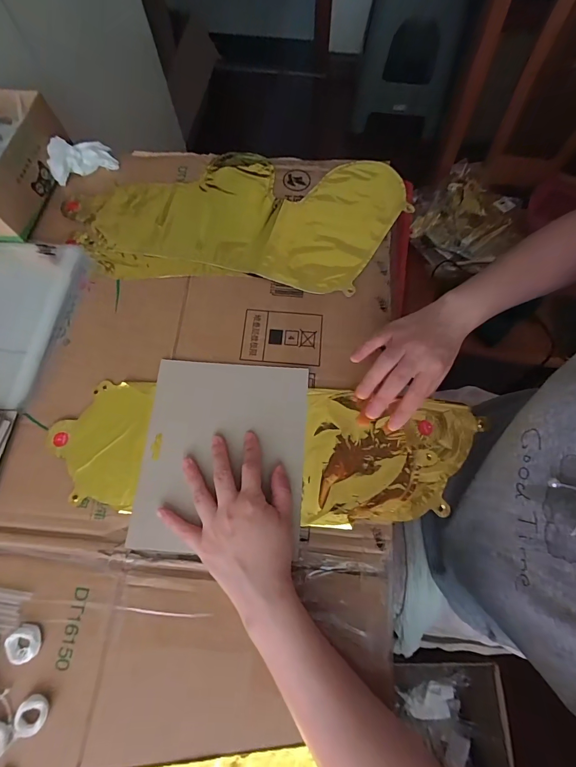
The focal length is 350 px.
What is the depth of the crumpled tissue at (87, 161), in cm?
47.2
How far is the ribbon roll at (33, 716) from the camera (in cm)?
28.9
